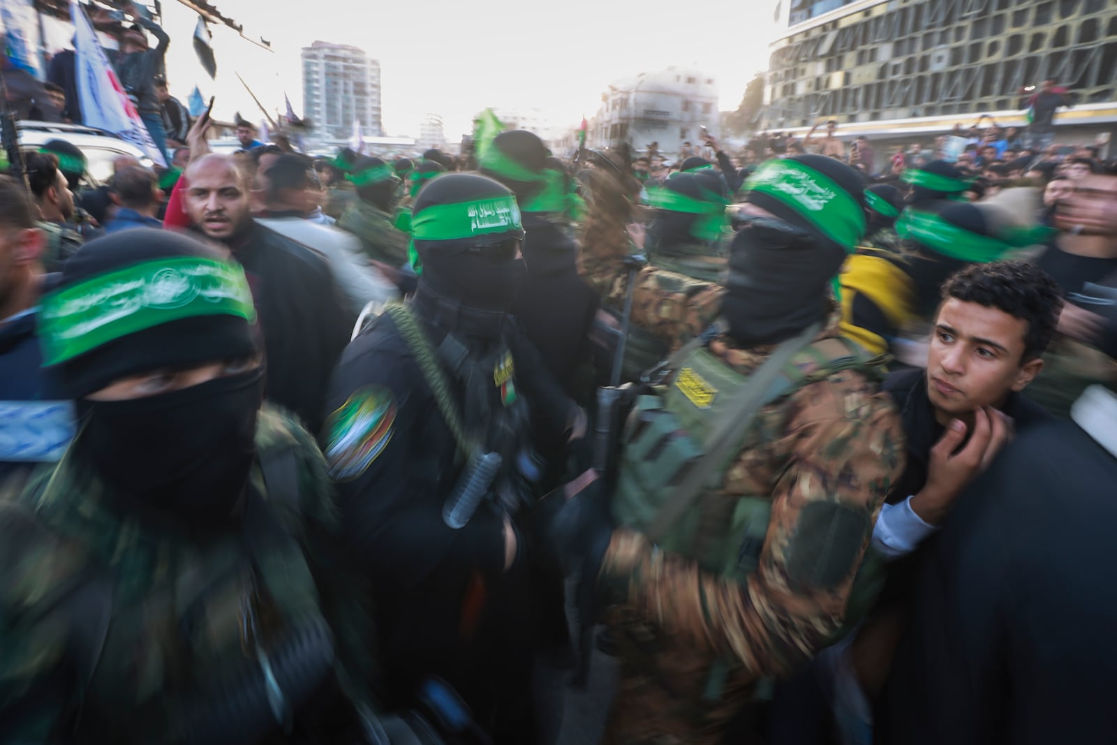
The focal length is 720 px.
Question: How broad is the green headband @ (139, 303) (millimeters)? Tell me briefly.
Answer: The green headband @ (139, 303): about 62 millimeters.

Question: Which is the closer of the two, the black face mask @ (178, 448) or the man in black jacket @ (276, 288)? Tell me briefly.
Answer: Going with the black face mask.

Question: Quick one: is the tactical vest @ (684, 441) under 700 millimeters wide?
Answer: Yes

